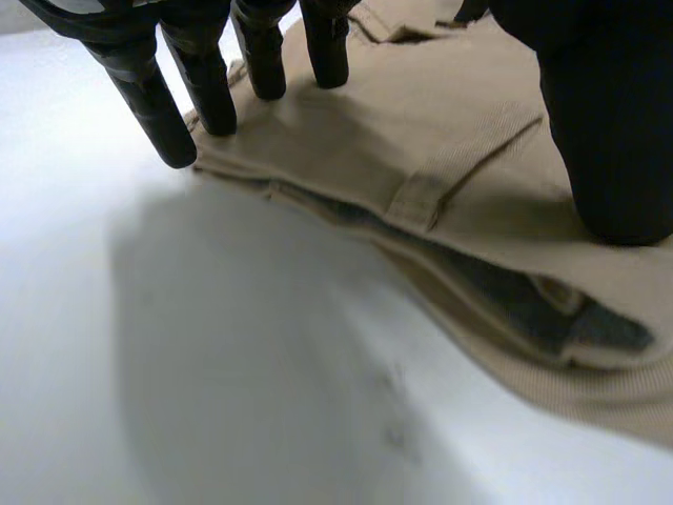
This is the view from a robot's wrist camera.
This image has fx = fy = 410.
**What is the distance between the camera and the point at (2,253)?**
308 mm

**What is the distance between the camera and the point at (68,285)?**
287 mm

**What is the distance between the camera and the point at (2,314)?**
276 mm

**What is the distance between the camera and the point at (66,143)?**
381 mm

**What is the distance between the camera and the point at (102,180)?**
348 mm

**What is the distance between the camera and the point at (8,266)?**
300 mm

